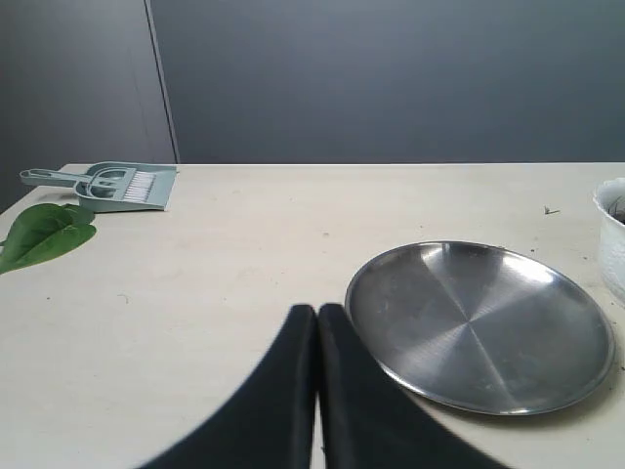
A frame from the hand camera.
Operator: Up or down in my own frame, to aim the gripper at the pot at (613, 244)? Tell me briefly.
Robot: Shift down.
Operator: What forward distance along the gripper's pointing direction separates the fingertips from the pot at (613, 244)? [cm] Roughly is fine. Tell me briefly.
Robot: 26 centimeters along the approach axis.
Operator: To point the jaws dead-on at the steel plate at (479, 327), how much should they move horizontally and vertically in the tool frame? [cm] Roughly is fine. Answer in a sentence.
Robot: It's 14 centimeters to the right and 16 centimeters down in the gripper's frame.
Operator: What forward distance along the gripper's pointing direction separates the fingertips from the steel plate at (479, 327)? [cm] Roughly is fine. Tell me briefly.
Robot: 24 centimeters along the approach axis.
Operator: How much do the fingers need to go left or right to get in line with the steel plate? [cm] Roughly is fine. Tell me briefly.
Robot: 14 centimeters to the right, approximately.
